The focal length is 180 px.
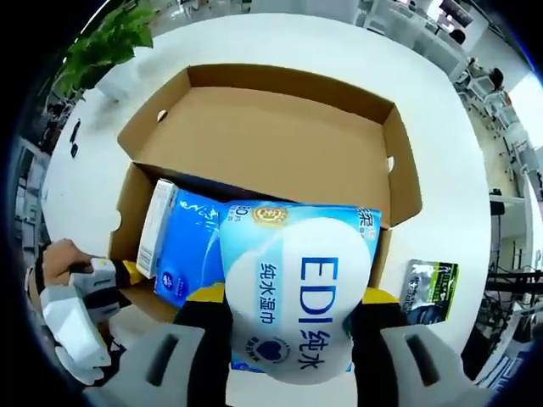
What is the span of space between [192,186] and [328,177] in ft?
0.464

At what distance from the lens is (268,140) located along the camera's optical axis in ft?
0.560

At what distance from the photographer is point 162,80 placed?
1.013 ft

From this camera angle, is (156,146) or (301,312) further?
(156,146)

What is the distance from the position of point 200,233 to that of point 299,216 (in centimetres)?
13.4

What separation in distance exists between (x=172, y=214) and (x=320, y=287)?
0.588 ft

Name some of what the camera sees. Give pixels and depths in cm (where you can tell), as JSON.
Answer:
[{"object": "green plant", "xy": [106, 42]}, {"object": "shoe box", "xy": [254, 140], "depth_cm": 17.0}, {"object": "carton", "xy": [155, 229], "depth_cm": 16.8}, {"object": "tissue pack", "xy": [191, 250], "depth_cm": 16.9}, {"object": "dark packet", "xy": [428, 288]}, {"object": "wipes pack", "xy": [297, 301], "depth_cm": 7.7}]

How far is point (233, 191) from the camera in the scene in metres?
0.159

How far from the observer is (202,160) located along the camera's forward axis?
0.517 ft

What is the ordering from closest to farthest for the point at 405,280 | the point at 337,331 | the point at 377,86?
the point at 337,331 < the point at 405,280 < the point at 377,86

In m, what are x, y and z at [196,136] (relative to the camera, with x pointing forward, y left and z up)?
(0.170, 0.095, 0.077)

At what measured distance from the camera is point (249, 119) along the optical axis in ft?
0.596

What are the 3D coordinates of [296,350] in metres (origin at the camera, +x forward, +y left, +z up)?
(0.076, -0.007, -0.080)

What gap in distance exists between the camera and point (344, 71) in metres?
0.297

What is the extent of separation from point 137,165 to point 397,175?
0.965ft

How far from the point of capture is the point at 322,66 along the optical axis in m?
0.299

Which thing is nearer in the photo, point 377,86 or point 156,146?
point 156,146

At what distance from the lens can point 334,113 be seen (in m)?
0.198
